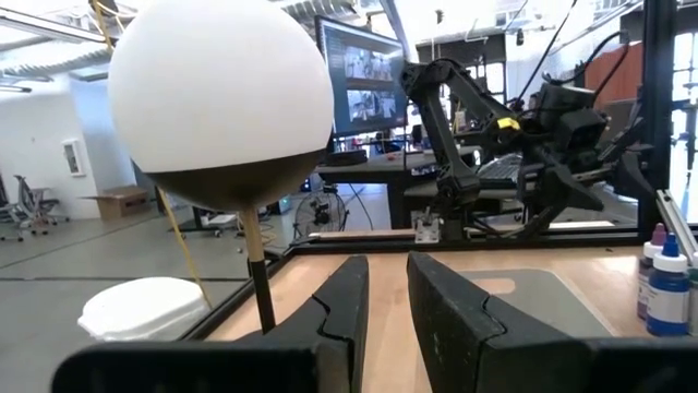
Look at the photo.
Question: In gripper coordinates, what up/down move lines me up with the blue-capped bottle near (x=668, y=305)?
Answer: down 7.0 in

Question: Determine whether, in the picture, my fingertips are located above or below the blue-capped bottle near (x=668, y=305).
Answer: above

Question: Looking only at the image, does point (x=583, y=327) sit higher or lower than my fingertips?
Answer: lower

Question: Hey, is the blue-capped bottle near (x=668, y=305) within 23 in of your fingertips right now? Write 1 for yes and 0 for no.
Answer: 1

